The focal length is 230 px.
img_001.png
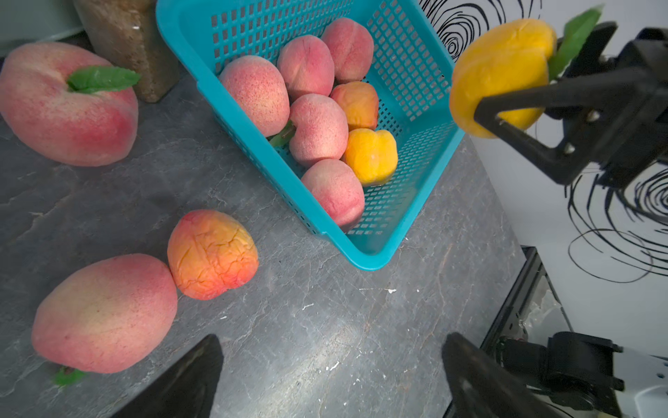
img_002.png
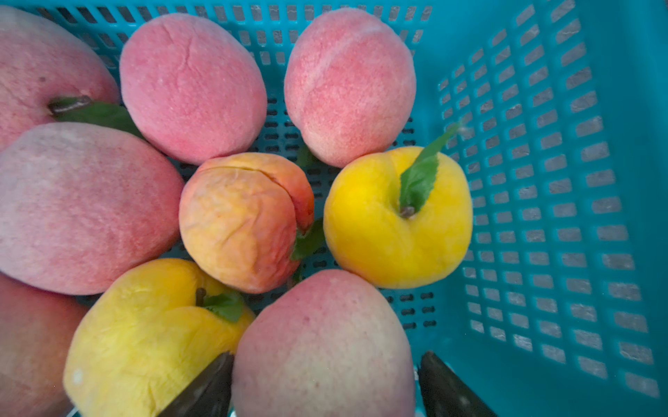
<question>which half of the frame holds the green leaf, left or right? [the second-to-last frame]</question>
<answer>right</answer>
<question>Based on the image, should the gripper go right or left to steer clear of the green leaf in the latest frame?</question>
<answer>right</answer>
